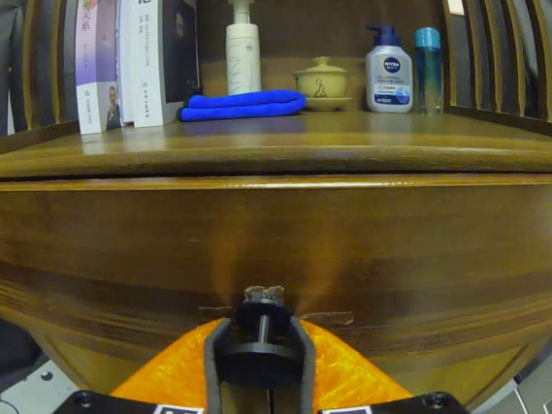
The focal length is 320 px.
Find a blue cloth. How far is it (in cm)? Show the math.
Location: (272, 103)
Opposite edges: (181, 109), (305, 101)
Span in the image = sqrt((305 - 181)^2 + (109 - 101)^2) = 124 px
True span ≈ 13.7 cm
Depth = focal length * true span / span in the image = 320 * 13.7 / 124 = 35.4 cm
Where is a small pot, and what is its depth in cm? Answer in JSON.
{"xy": [323, 79], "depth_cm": 37.1}
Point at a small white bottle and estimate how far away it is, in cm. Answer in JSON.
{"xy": [388, 62], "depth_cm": 35.3}
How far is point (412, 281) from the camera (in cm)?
14.0
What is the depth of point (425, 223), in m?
0.130
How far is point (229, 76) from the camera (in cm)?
38.3
